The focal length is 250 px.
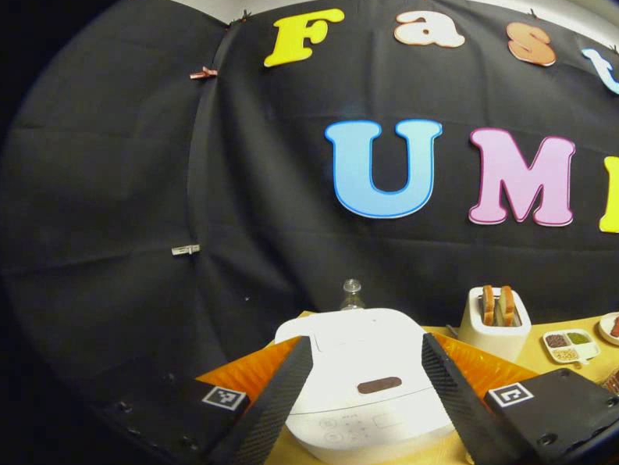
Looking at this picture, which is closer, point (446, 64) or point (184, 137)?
point (446, 64)

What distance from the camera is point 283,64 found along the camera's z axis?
0.687 meters

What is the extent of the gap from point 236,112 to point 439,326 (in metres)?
1.052

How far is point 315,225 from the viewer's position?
0.738 metres

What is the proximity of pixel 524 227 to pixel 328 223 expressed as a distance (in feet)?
1.853

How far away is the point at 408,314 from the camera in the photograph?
2.251ft

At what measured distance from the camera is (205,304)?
88.4 cm

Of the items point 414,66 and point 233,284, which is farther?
point 233,284

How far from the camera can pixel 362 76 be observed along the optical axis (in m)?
0.612

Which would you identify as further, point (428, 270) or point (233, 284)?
point (233, 284)

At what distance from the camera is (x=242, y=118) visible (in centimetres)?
76.4

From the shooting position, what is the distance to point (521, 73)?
38.7 centimetres

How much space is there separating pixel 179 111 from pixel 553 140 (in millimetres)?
1203

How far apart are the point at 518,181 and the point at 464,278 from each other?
1.138 ft

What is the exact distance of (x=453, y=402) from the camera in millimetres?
69

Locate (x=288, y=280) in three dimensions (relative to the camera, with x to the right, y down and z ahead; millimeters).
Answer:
(-74, 183, 823)

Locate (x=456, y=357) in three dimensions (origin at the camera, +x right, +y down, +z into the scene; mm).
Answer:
(70, 74, 95)
